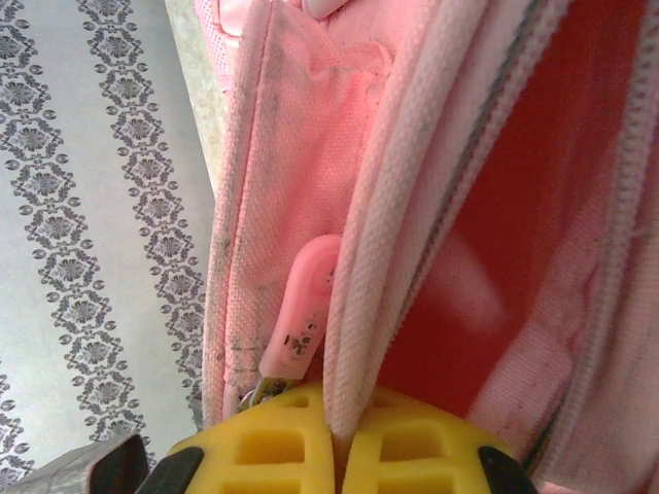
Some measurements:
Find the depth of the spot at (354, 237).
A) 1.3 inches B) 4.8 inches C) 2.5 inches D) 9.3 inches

C)

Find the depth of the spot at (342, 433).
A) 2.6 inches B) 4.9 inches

A)

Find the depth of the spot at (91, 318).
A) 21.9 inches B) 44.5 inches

A)

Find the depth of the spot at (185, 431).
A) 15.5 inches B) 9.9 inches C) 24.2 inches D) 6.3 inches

C)

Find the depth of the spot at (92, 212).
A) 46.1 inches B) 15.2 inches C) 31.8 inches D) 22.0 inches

D)

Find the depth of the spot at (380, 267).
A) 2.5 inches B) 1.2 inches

A)

